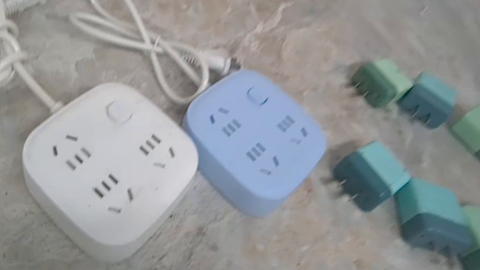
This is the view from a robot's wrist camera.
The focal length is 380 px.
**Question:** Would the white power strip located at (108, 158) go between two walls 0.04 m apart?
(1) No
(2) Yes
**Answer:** 1

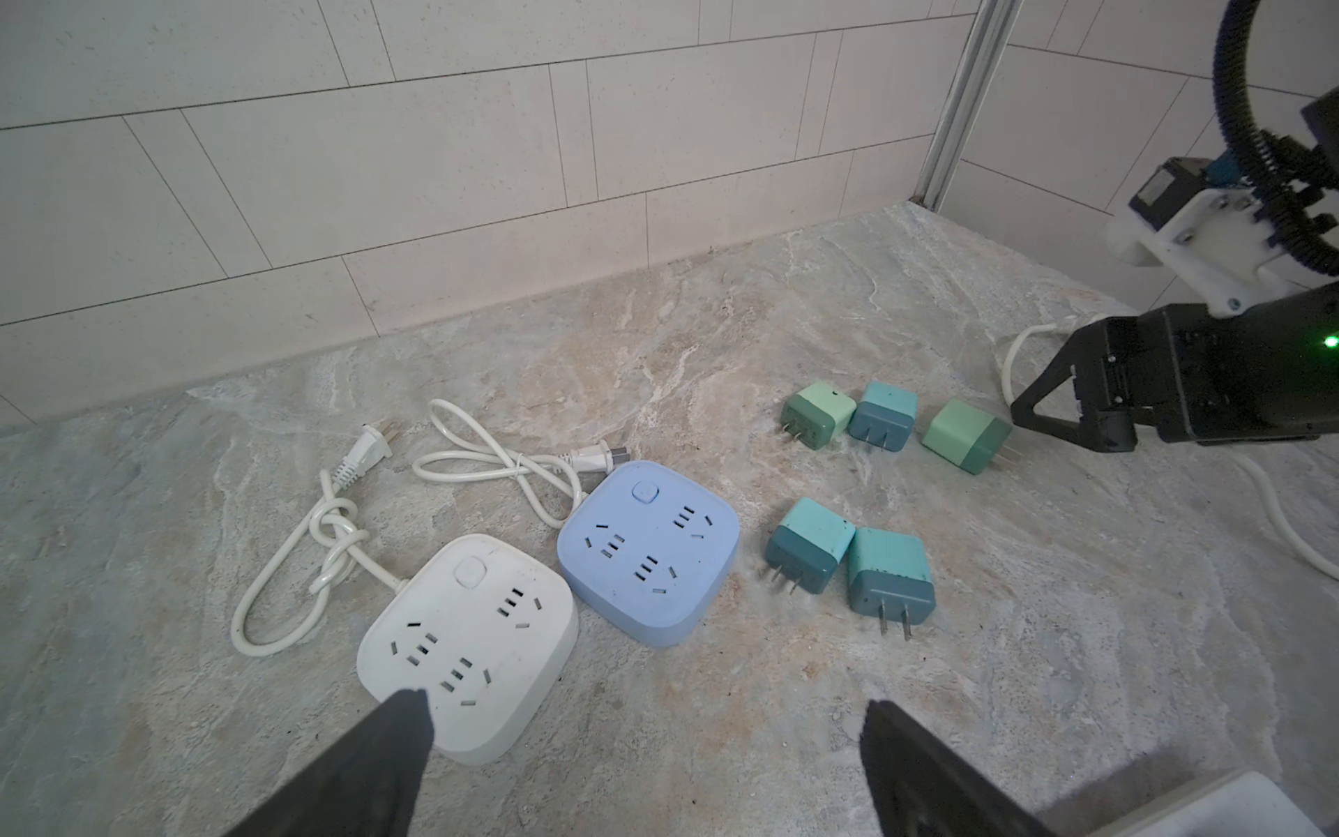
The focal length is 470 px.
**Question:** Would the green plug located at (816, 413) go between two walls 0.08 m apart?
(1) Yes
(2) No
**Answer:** 1

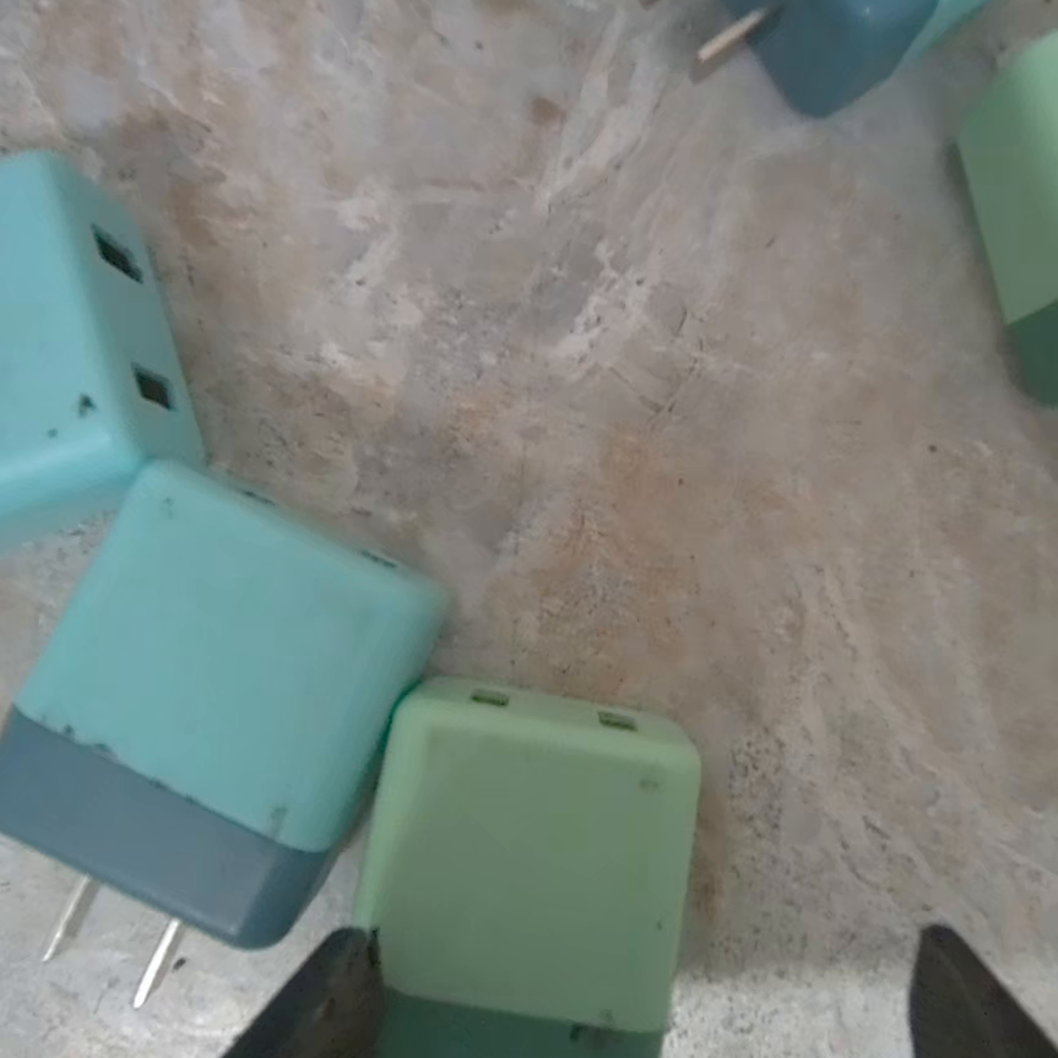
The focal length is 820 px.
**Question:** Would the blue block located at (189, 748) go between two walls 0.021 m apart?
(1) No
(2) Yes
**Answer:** 1

